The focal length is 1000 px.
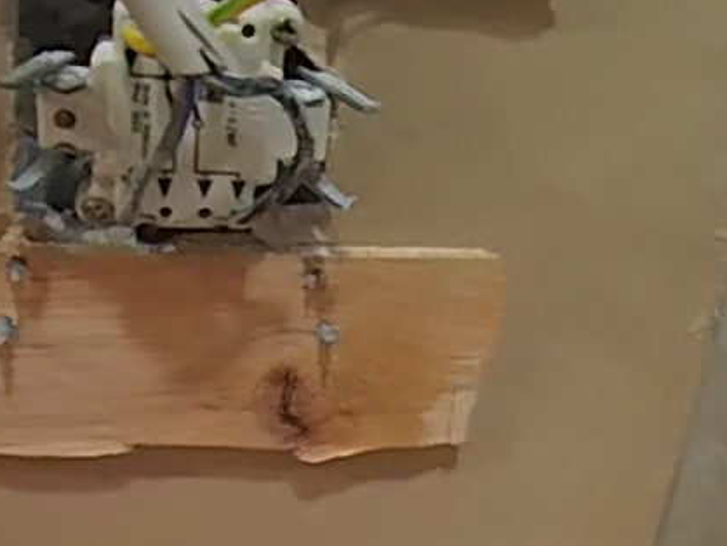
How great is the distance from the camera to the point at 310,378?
211 millimetres

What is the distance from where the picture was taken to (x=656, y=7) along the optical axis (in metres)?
0.196

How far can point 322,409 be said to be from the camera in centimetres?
21.4

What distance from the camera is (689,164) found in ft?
0.695

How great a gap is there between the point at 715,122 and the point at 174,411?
0.129 metres

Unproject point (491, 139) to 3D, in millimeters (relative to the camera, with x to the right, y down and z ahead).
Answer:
(26, -27, 200)

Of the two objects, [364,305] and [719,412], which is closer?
[364,305]

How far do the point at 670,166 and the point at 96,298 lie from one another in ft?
0.401

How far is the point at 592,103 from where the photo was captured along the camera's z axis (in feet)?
0.663

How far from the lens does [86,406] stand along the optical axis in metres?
0.205

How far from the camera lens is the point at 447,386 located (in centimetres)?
21.8

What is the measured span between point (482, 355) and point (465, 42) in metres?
0.068

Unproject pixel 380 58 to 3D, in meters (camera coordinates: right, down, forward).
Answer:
(0.003, -0.041, 0.188)

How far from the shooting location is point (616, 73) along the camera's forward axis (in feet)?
0.657

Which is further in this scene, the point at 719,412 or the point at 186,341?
the point at 719,412

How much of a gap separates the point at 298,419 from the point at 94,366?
0.145 feet

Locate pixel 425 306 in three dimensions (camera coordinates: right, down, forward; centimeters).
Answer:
(1.3, 0.7, 21.0)

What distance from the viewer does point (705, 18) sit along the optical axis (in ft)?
0.652

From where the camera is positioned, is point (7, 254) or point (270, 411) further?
point (270, 411)

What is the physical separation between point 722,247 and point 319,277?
0.301ft

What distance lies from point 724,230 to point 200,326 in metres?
0.116
